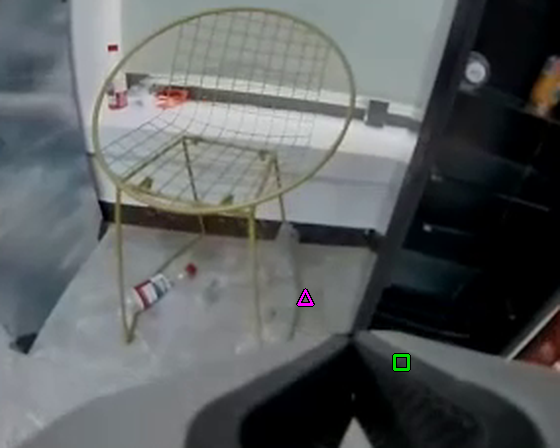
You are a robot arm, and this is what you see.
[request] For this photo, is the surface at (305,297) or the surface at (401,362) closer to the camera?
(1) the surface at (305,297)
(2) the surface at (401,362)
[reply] 2
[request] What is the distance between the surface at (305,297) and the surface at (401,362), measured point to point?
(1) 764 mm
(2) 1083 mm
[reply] 1
